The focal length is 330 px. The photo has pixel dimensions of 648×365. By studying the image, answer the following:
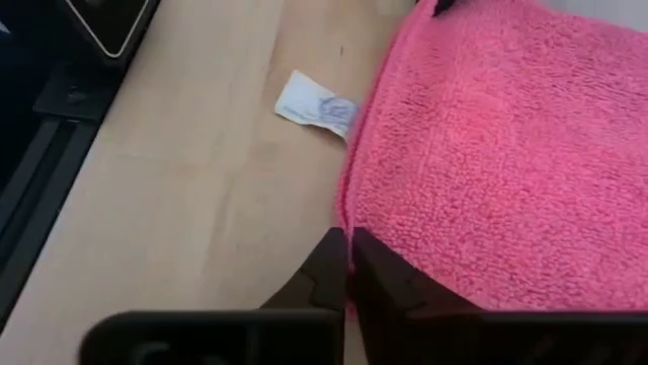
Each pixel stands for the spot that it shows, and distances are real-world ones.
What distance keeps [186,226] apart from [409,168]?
7.8 cm

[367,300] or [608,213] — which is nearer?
[367,300]

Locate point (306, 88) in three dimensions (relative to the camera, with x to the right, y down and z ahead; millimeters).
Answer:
(-6, -39, 133)

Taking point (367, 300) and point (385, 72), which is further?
point (385, 72)

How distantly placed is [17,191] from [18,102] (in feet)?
0.113

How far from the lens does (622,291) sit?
0.109 metres

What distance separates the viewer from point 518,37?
148 millimetres

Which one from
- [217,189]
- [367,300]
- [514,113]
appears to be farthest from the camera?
[514,113]

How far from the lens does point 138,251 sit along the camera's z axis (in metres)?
0.101

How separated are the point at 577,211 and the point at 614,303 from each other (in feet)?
0.103

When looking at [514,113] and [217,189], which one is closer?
[217,189]

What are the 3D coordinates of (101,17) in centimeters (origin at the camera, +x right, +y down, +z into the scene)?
(-7.9, -5.9, 11.6)

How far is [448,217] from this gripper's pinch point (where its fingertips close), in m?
0.034

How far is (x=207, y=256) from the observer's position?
0.337ft

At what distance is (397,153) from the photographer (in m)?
0.121

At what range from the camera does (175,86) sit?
128 millimetres

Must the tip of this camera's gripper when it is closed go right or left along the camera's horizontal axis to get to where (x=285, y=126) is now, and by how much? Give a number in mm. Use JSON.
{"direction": "left", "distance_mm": 25}

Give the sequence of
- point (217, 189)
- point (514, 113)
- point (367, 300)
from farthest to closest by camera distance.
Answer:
point (514, 113) → point (217, 189) → point (367, 300)

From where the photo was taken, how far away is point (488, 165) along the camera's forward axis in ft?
0.401

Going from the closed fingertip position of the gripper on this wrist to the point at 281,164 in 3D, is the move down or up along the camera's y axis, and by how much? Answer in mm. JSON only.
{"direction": "up", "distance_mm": 26}

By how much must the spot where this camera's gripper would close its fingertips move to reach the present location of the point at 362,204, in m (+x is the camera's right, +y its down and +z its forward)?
(0.003, -0.012, 0.003)

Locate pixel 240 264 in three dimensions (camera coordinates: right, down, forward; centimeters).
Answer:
(-2.5, 2.5, 10.3)

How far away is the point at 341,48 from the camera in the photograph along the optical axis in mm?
145

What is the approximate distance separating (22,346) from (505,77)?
7.45 inches

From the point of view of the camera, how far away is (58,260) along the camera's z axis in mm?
98

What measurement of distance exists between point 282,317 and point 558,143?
0.139 meters

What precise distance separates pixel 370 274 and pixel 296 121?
0.067 metres
